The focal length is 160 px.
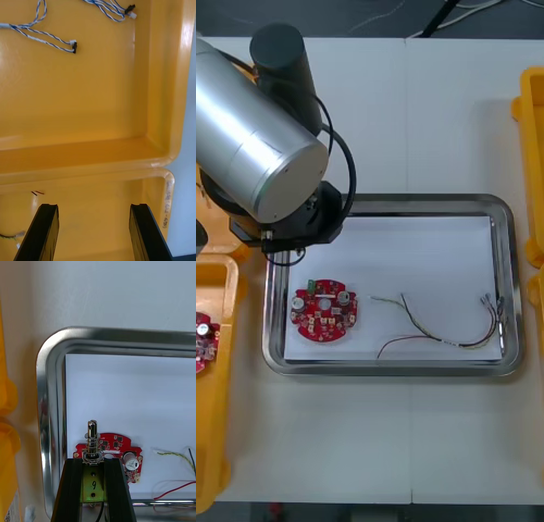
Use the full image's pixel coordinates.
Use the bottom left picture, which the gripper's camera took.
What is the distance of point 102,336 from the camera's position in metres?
0.143

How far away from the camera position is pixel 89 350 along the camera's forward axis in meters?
0.172

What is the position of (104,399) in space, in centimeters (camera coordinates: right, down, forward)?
(1.3, 1.4, 19.1)

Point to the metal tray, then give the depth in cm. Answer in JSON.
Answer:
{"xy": [49, 383], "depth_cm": 15.7}

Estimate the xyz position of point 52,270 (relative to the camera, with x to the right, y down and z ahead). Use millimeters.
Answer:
(-41, -114, 154)

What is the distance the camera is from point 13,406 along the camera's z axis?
0.188 m

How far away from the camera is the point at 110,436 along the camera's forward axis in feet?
0.669

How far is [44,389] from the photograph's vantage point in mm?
156

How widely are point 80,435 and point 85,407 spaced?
39 millimetres

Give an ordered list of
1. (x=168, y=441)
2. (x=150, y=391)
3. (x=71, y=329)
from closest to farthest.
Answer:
(x=71, y=329), (x=150, y=391), (x=168, y=441)

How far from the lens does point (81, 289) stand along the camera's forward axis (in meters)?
0.160

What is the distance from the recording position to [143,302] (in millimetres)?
165

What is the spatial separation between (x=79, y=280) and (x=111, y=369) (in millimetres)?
95

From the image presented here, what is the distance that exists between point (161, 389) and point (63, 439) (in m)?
0.134

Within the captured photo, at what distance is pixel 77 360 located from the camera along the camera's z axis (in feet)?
0.580

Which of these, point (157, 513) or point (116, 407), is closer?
point (116, 407)

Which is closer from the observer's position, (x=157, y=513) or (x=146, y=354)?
(x=146, y=354)

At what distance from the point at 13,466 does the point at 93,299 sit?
0.222 metres
